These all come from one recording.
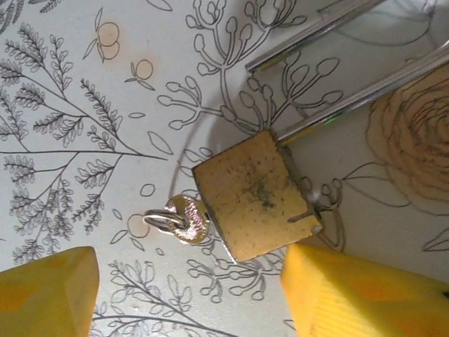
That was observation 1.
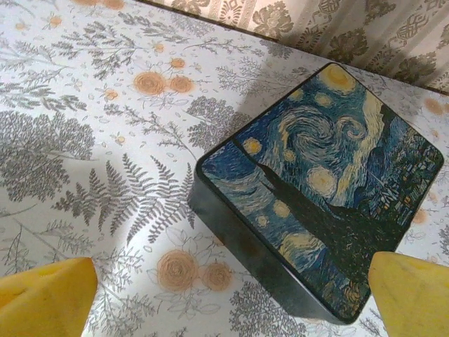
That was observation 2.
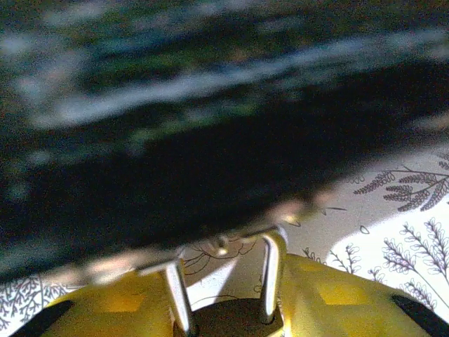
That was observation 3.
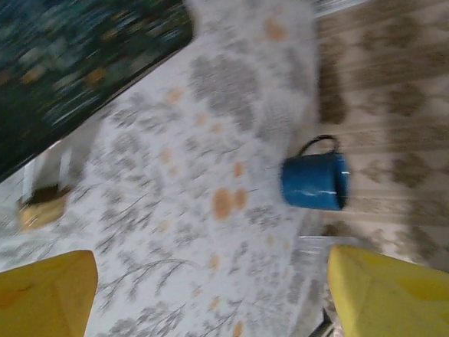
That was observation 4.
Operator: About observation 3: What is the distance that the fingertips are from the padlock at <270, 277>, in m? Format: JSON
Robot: {"result_m": 0.014}
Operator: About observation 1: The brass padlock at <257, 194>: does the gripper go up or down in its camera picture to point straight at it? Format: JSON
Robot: {"result": "up"}
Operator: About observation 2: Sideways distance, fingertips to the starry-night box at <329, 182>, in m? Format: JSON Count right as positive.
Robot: {"right_m": 0.095}
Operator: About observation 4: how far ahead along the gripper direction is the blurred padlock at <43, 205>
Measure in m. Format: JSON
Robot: {"result_m": 0.081}
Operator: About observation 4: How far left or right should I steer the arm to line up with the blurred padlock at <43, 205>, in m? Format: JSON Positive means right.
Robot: {"right_m": -0.103}
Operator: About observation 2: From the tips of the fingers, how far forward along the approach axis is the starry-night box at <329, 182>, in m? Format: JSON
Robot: {"result_m": 0.158}
